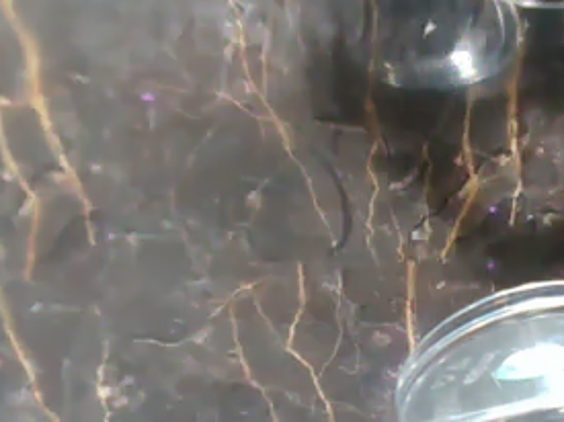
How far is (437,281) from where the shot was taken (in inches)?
14.71

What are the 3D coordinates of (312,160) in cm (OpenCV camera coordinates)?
(1.1, -1.8, 34.1)

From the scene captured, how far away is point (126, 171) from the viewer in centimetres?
34.5

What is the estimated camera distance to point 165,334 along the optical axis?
39.0 cm

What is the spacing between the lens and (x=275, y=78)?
1.059 ft

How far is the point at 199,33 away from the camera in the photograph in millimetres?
314

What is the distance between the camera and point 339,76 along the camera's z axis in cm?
32.2

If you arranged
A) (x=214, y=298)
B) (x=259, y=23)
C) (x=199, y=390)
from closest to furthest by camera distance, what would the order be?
(x=259, y=23) < (x=214, y=298) < (x=199, y=390)

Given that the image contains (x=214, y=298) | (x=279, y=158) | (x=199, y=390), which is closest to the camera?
(x=279, y=158)

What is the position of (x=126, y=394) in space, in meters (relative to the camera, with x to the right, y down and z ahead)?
(-0.066, 0.079, 0.410)

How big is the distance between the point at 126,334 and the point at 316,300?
0.08 m

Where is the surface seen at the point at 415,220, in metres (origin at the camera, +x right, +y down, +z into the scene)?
(0.051, 0.003, 0.356)

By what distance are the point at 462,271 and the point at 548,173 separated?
0.06 metres

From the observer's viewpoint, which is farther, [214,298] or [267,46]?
[214,298]

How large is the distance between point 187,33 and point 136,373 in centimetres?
15.8

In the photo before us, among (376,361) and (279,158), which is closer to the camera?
(279,158)

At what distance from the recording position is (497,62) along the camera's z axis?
31.7 centimetres

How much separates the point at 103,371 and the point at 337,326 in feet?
0.33

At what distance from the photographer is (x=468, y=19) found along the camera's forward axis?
12.15 inches

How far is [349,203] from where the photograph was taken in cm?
35.2

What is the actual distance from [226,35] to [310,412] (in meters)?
0.18

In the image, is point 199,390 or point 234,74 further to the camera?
point 199,390

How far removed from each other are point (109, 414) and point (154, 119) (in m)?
0.15
